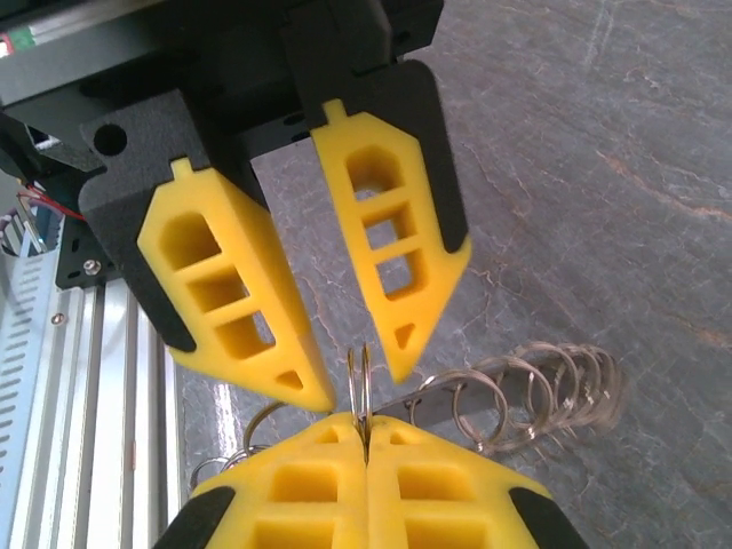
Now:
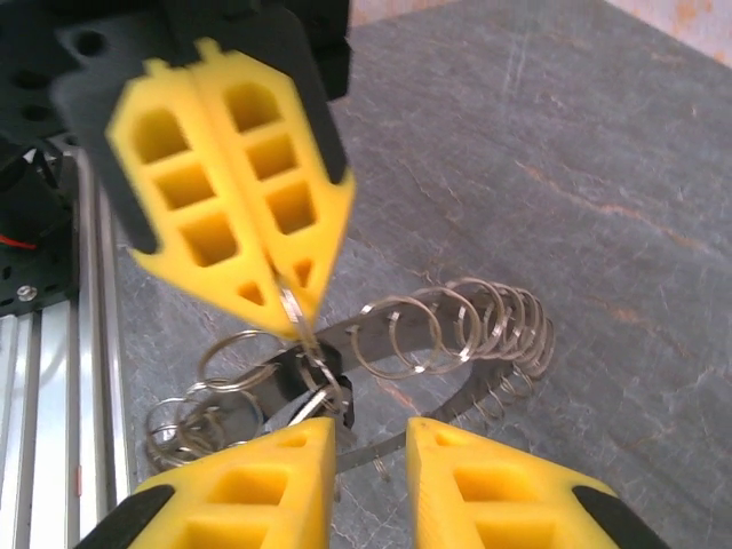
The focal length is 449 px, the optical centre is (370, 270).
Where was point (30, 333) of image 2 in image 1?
[94, 306]
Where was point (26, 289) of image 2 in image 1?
[91, 264]
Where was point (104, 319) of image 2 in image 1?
hidden
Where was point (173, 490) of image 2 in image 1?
on the gripper
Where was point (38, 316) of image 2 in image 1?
[102, 289]
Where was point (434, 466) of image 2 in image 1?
on the gripper
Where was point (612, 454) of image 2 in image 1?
[684, 497]
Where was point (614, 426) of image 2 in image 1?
[689, 465]
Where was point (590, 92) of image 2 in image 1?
[693, 69]
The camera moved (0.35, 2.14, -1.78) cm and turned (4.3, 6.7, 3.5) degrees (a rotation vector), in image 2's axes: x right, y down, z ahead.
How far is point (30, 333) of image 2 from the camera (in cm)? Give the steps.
In image 1: (94, 306)
Lens distortion: small
Corrected for the turn = (94, 306) rotated by (-4.3, -6.7, -3.5) degrees = (16, 365)
Shift in y = 365 - 333 = 32 px
Pixels from centre = 365 - 270 = 95 px
Depth = (focal length · move down - pixels from centre · move ahead) / shift = (449 · 2.14 - 95 · (-1.78)) / 32 = (960.86 - (-169.1)) / 32 = 1129.96 / 32 = 35.3 cm
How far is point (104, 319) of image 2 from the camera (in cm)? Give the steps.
In image 1: hidden, so can't triangulate
Depth by eye ≈ 36.1 cm
